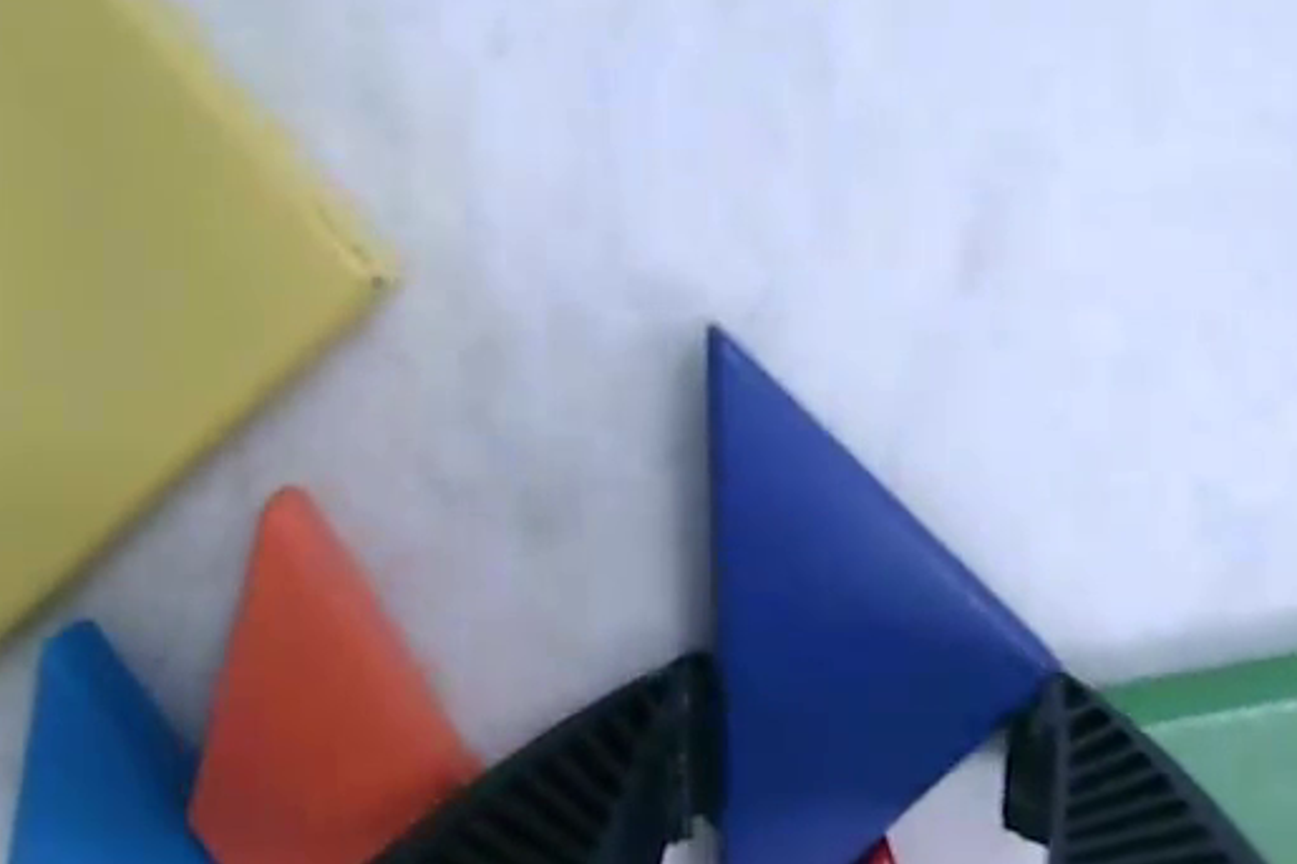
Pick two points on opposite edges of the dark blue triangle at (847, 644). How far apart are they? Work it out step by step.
Physical span ≈ 3.0 cm
Endpoints: (717, 647), (1039, 640)
Span in the image = √((1039 - 717)² + (647 - 640)²) = 322 px
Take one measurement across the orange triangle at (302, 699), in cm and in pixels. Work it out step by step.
Physical span ≈ 2.2 cm
Endpoints: (200, 770), (399, 633)
Span in the image = √((399 - 200)² + (770 - 633)²) = 242 px
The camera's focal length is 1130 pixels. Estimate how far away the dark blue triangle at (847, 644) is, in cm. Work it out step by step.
Depth = focal length · physical span / span in the image = 1130 · 3.0 / 322 = 10.5 cm
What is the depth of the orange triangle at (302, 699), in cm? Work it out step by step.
Depth = focal length · physical span / span in the image = 1130 · 2.2 / 242 = 10.3 cm
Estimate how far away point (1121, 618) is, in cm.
10.8
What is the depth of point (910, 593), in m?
0.10
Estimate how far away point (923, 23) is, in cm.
9.2
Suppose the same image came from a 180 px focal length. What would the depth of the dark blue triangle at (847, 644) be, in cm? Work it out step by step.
Depth = focal length · physical span / span in the image = 180 · 3.0 / 322 = 1.7 cm
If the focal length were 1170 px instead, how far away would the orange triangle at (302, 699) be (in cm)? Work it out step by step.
Depth = focal length · physical span / span in the image = 1170 · 2.2 / 242 = 10.6 cm
